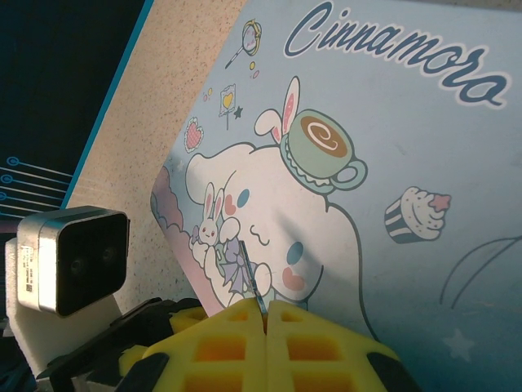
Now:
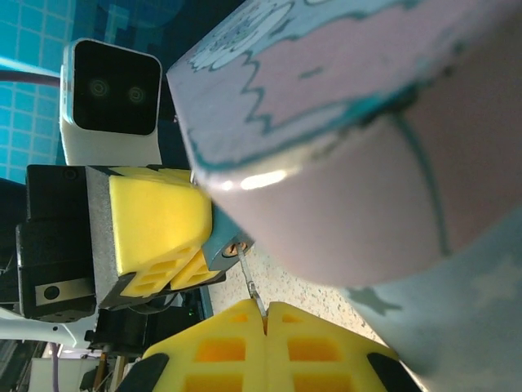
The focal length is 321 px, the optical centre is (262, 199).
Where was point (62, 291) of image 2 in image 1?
out of view
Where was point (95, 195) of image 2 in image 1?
out of view
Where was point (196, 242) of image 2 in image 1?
out of view
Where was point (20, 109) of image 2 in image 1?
out of view
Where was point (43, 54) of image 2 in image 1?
out of view
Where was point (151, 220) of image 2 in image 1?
out of view
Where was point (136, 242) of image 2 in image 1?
out of view
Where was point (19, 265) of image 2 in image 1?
out of view
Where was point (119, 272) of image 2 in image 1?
out of view
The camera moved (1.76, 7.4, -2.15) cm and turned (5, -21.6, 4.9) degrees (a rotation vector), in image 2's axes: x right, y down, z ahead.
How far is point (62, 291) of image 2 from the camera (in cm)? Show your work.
Match in image 1: out of view, so can't triangulate
Estimated depth ≈ 14.5 cm
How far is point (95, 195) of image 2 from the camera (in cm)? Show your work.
Match in image 1: out of view, so can't triangulate
Estimated depth ≈ 12.2 cm
